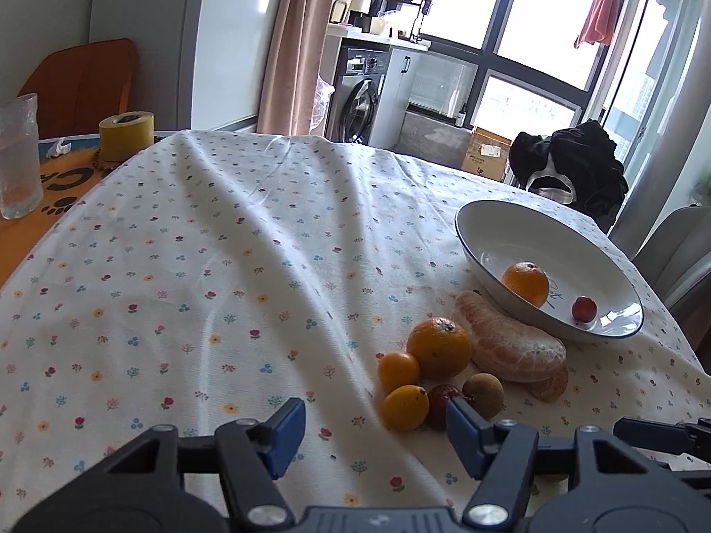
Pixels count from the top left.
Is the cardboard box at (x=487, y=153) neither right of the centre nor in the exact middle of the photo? no
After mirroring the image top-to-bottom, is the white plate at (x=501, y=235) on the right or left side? right
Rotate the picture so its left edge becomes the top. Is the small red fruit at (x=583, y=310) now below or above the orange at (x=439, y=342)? below
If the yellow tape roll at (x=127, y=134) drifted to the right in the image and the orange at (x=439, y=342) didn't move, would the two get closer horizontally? yes
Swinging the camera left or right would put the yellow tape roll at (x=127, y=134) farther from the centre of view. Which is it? right
